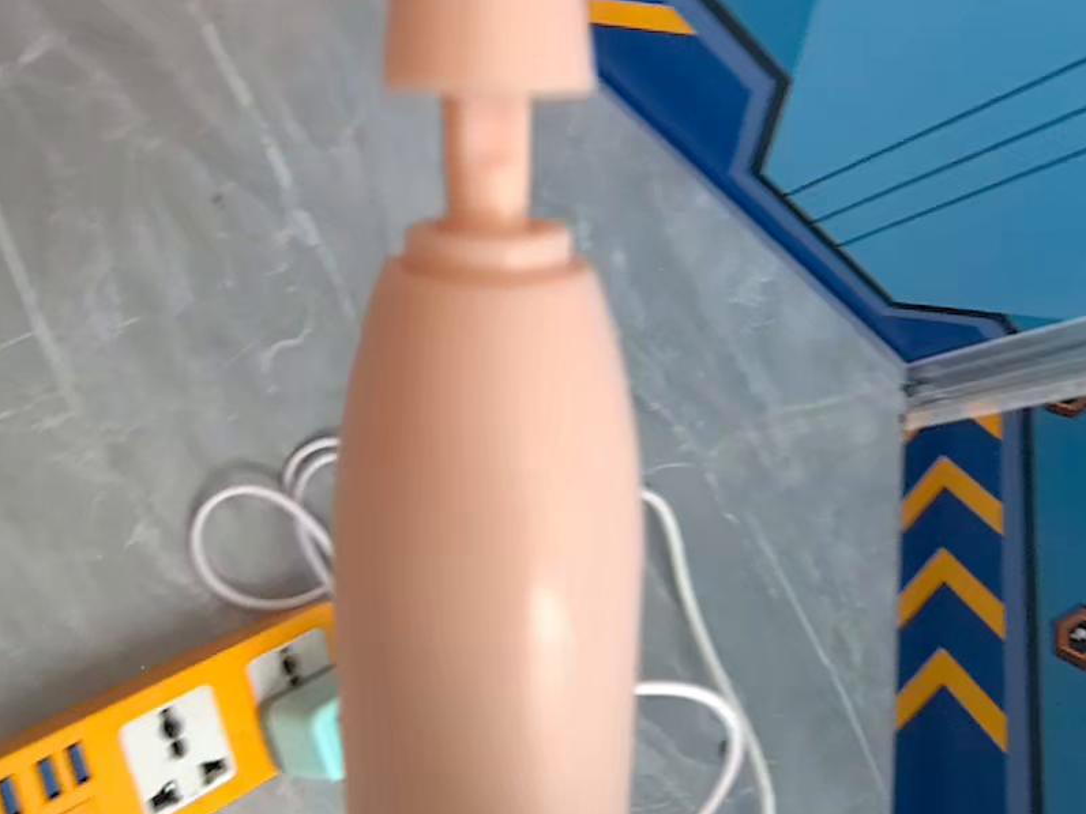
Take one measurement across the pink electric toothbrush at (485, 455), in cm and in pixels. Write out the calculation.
Physical span ≈ 1.9 cm
Opposite edges: (349, 455), (637, 455)
Span in the image = 637 − 349 = 288 px
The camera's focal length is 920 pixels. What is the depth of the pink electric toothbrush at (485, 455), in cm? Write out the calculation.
Distance = focal length × physical span / span in the image = 920 × 1.9 / 288 = 6.1 cm
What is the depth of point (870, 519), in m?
0.717
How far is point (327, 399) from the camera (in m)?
0.424
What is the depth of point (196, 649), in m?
0.365
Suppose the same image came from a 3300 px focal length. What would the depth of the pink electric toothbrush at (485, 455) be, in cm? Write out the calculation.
Distance = focal length × physical span / span in the image = 3300 × 1.9 / 288 = 21.8 cm
